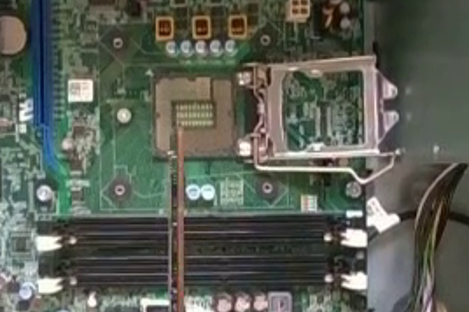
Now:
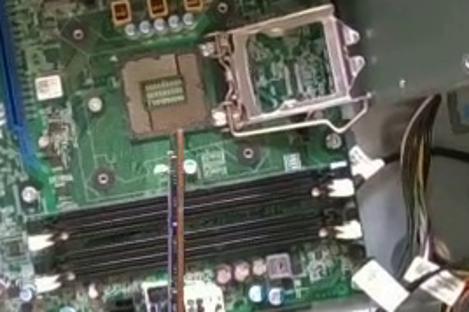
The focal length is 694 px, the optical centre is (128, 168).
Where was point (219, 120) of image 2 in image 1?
[244, 150]
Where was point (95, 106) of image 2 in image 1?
[123, 116]
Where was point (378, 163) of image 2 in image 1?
[393, 218]
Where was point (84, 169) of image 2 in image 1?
[103, 177]
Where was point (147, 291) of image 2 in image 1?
[146, 308]
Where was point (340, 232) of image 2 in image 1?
[346, 281]
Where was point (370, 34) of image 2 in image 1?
[408, 91]
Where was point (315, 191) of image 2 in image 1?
[328, 237]
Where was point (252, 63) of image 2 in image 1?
[286, 100]
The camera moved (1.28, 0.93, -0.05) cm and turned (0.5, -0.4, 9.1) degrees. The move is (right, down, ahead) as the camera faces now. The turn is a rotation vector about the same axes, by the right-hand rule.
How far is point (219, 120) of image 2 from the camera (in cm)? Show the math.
In image 1: (244, 150)
Lens distortion: small
With the camera's turn undone = (244, 150) rotated by (-0.5, 0.4, -9.1) degrees = (245, 137)
Parallax in x = 245 − 219 = 26 px
Pixels from centre = 245 − 128 = 117 px
Depth = (focal length × move right − pixels from centre × move ahead) ÷ parallax = (694 × 1.28 − 117 × (-0.05)) ÷ 26 = (888.32 − (-5.85)) ÷ 26 = 894.17 ÷ 26 = 34.4 cm
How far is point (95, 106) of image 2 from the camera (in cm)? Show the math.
In image 1: (123, 116)
Lens distortion: small
With the camera's turn undone = (123, 116) rotated by (-0.5, 0.4, -9.1) degrees = (120, 123)
Parallax in x = 120 − 95 = 25 px
Pixels from centre = 120 − 128 = -8 px
Depth = (focal length × move right − pixels from centre × move ahead) ÷ parallax = (694 × 1.28 − (-8) × (-0.05)) ÷ 25 = (888.32 − 0.4) ÷ 25 = 887.92 ÷ 25 = 35.5 cm
